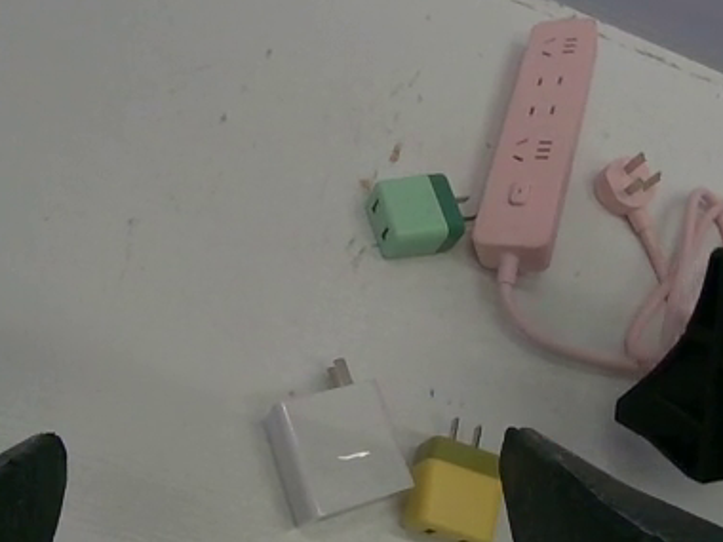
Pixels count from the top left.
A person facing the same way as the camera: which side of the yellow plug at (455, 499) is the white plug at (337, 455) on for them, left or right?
left

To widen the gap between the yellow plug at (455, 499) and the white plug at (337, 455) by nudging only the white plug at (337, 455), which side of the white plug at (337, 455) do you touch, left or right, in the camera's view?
right

